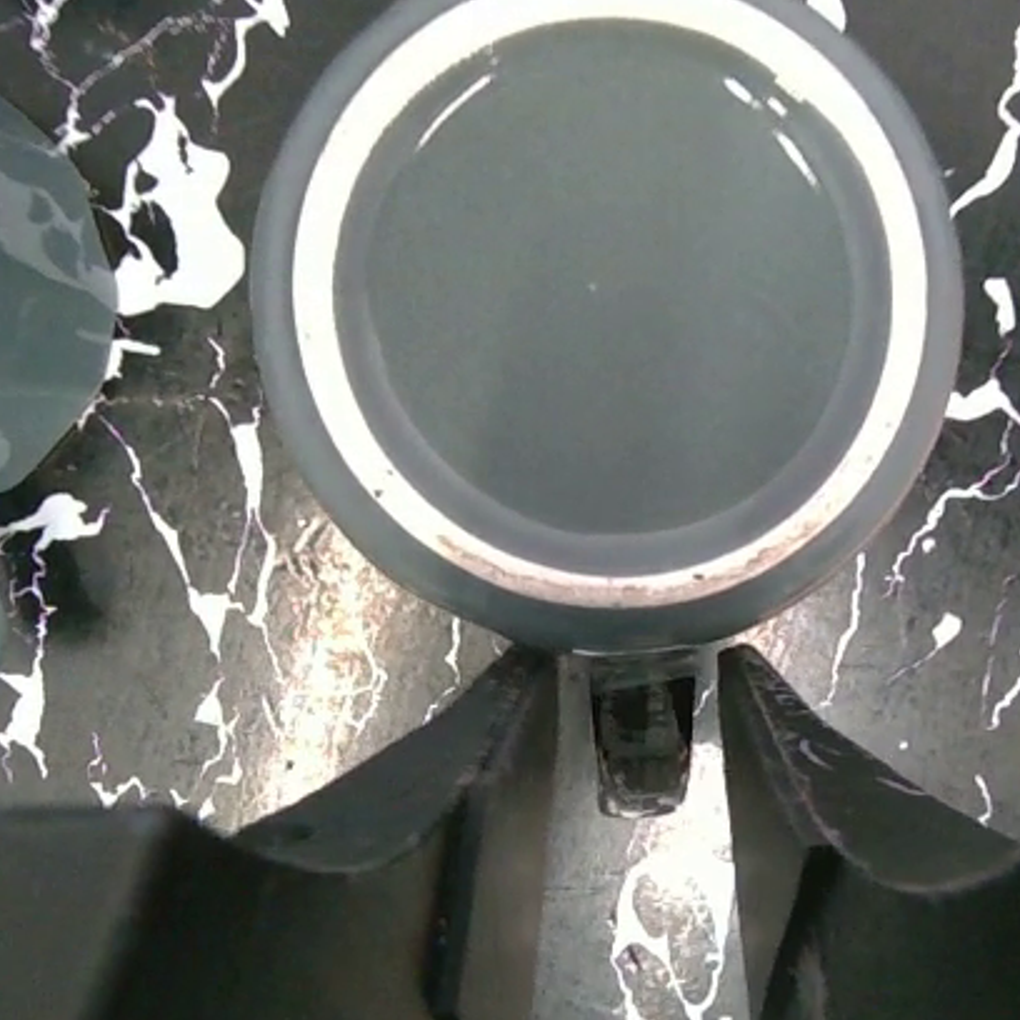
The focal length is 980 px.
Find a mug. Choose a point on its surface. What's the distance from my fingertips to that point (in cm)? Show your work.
Where the fingertips would meet: pixel (643, 666), depth ≈ 14.9 cm
Mug: pixel (606, 273), depth ≈ 11.2 cm
Forward = object depth - fingertip depth = 11.2 - 14.9 = -3.7 cm
Right of the fingertips ≈ -0.4 cm
Down from the fingertips ≈ -5.0 cm
Total distance = sqrt(forward^2 + right^2 + down^2) = sqrt((-3.7)^2 + (-0.4)^2 + (-5.0)^2) = 6.2 cm
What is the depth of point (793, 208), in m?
0.111
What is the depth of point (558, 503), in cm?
11.4
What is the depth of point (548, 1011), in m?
0.205
